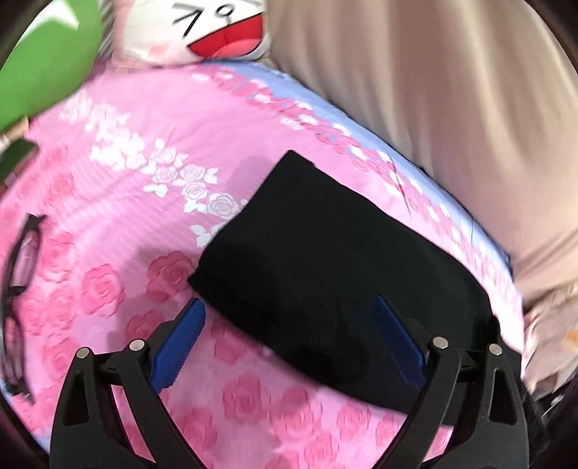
Tell me if point (321, 56) is beyond 10 inches from the camera. Yes or no?
Answer:
yes
Tell me how far into the scene point (387, 187) sits, measured from the camera. In inches, please.
Answer:
12.8 inches
Estimate the distance from the camera to point (285, 302). In inches, please.
Answer:
5.7 inches
Could you estimate how far point (406, 404) is from the camera (inches)?
Answer:
5.0 inches
Estimate, in the real 3D scene, the distance from point (321, 56) to point (122, 105). In inches, please.
Answer:
15.5 inches
Judge whether point (139, 91) lies more than 3 inches away from the camera. Yes or no?
Answer:
yes
